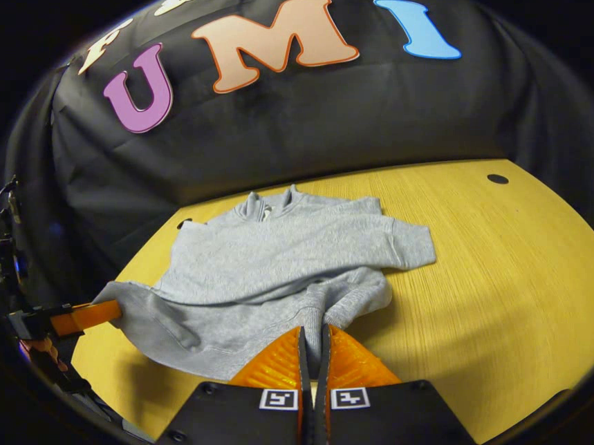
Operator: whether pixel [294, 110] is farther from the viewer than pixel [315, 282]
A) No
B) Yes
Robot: B
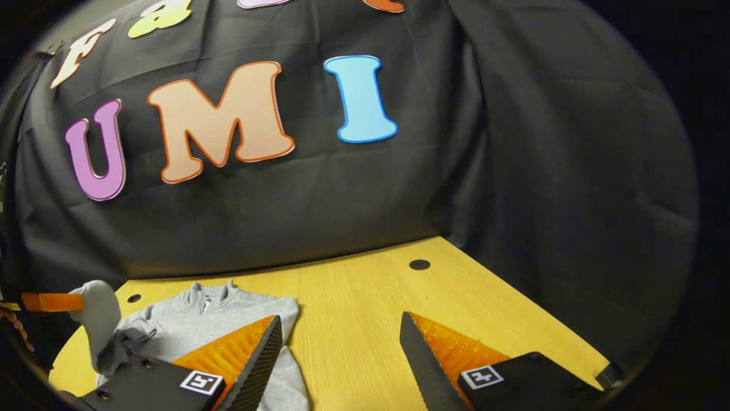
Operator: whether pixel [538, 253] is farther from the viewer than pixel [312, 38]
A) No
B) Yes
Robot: B
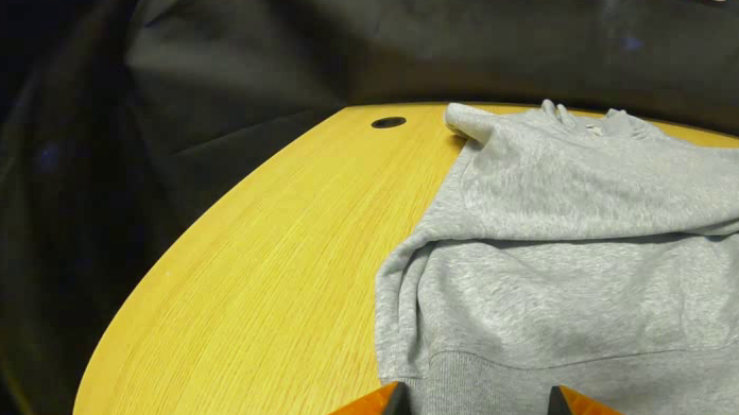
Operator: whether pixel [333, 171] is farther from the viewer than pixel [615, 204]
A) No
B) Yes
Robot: B
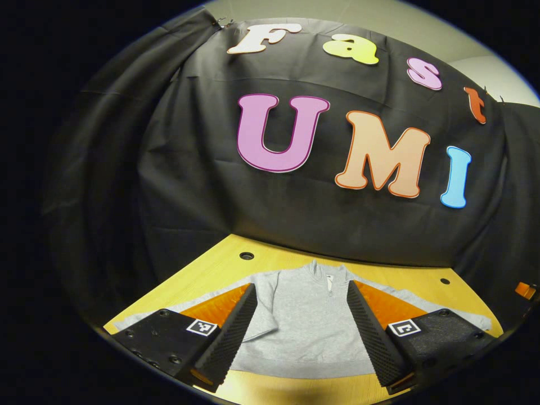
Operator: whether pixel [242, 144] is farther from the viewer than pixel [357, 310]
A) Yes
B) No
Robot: A
